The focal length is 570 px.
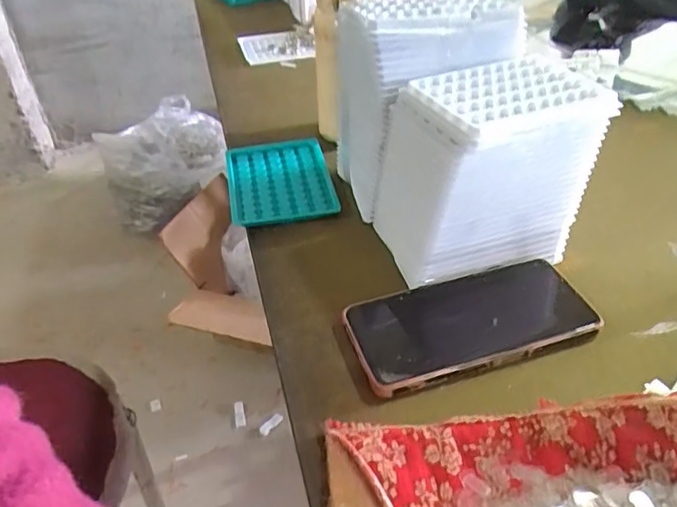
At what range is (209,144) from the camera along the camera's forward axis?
152.3cm

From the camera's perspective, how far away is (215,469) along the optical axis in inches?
42.32

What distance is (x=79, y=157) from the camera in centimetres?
189.8

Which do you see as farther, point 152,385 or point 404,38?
point 152,385

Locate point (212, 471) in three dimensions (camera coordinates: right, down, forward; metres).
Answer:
(-0.235, 0.407, 1.070)

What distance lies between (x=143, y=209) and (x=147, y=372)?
48.4 centimetres

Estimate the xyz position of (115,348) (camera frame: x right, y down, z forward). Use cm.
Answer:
(-51.4, 21.9, 132.6)

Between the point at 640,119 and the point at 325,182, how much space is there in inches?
14.77

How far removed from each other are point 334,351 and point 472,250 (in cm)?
12.3

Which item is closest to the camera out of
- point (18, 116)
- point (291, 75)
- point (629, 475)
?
point (629, 475)

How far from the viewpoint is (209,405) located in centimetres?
121.5

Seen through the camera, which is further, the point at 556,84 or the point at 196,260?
the point at 196,260

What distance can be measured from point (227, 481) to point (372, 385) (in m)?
0.81

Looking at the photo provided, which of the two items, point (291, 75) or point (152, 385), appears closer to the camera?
point (291, 75)

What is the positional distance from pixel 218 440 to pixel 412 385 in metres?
0.87

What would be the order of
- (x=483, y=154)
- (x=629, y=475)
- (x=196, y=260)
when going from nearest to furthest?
(x=629, y=475) < (x=483, y=154) < (x=196, y=260)

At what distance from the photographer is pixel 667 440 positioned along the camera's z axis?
1.002 feet

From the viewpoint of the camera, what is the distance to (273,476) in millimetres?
1050

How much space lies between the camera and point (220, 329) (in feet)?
3.52

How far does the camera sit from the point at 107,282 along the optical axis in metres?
1.42

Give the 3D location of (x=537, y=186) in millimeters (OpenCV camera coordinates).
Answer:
(140, -47, 403)

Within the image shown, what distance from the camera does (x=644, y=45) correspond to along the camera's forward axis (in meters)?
0.83

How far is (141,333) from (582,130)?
1.15m
